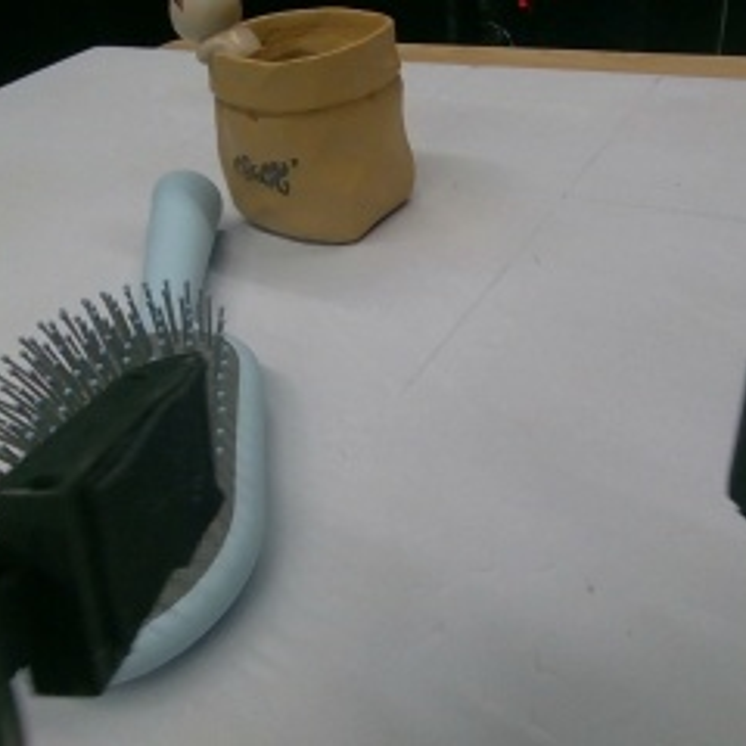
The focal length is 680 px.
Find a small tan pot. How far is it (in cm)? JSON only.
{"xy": [315, 156], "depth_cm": 26.1}
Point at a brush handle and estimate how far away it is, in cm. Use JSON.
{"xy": [188, 200], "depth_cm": 28.3}
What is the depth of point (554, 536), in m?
0.169
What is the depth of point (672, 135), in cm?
32.7
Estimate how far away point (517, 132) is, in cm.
35.2
